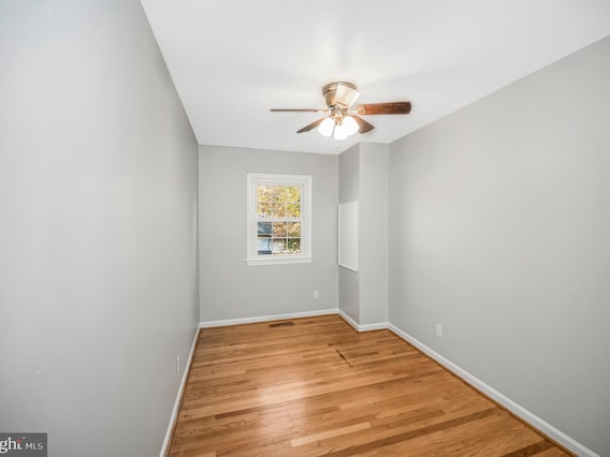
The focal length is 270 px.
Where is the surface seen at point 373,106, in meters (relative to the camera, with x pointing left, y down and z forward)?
(-0.52, -0.91, 2.02)

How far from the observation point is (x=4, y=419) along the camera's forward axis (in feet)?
1.81

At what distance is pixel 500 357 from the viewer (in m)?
2.19

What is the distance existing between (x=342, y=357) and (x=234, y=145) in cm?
311

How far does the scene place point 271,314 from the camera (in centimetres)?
417

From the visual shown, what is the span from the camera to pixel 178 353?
7.66 ft

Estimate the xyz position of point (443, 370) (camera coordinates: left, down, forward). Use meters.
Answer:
(-1.41, 1.45, 2.71)

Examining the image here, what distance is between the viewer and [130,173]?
1.24m

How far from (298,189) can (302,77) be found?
2341mm

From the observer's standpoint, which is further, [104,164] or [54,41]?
[104,164]

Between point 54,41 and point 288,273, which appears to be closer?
point 54,41

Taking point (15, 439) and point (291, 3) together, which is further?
point (291, 3)

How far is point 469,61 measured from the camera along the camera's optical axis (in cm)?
181

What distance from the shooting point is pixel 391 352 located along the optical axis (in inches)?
123

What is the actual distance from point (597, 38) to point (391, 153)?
87.6 inches

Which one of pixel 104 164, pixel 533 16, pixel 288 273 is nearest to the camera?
pixel 104 164

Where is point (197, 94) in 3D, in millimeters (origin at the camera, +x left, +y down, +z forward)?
(914, -1140, 2366)

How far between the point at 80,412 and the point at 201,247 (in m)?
3.20

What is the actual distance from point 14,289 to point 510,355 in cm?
287

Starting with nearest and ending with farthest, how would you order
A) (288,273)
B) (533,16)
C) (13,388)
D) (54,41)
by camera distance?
(13,388) < (54,41) < (533,16) < (288,273)

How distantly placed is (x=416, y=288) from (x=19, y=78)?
346 centimetres

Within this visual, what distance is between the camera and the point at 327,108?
241 centimetres

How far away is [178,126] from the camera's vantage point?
239 cm
